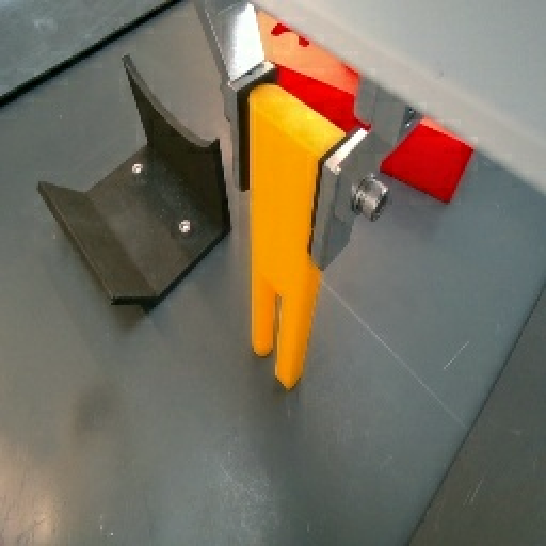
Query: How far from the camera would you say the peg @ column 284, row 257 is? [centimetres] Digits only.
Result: 15.7
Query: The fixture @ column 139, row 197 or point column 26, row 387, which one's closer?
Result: point column 26, row 387
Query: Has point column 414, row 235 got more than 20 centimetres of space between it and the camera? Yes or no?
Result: Yes.
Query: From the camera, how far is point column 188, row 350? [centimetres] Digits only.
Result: 24.7
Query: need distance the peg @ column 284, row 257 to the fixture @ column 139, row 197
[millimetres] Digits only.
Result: 197
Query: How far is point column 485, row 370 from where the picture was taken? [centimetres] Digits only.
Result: 23.4
